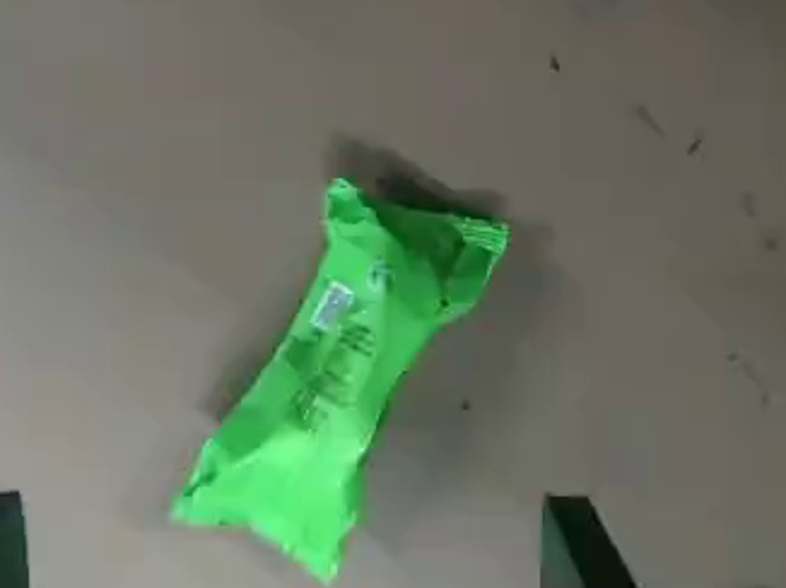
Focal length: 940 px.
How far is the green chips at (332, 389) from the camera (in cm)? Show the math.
Physical span ≈ 11.7 cm
Edges: (261, 537), (420, 210)
Apparent span = √((420 − 261)² + (537 − 210)²) = 364 px
Distance = focal length × physical span ÷ apparent span = 940 × 11.7 ÷ 364 = 30.2 cm
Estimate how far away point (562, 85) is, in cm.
33.3
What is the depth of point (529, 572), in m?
0.322
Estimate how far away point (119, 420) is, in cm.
32.8
